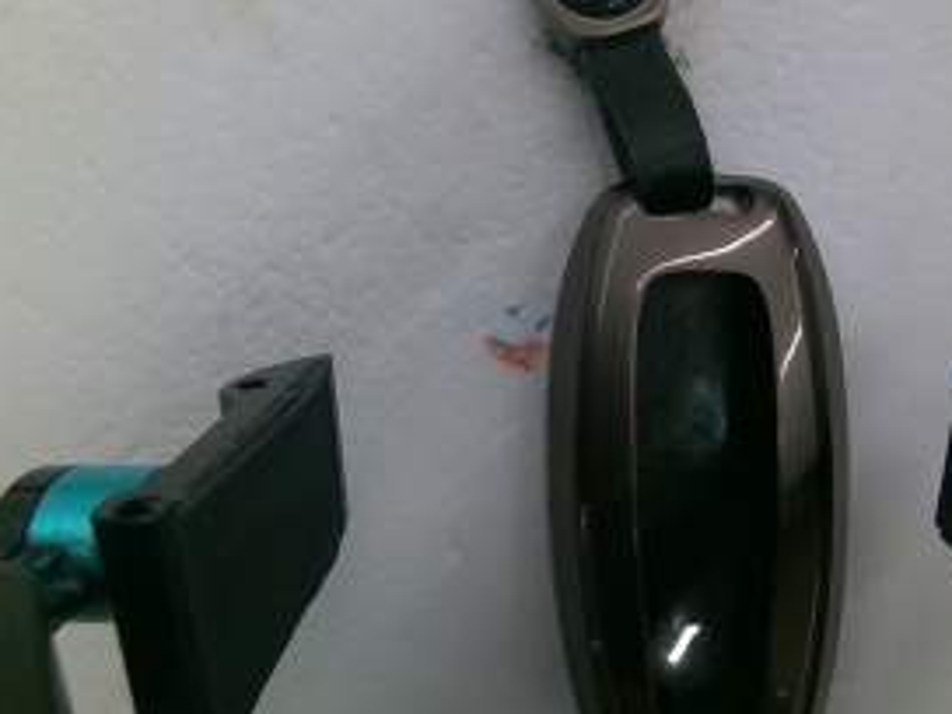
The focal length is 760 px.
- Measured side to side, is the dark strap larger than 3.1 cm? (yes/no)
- no
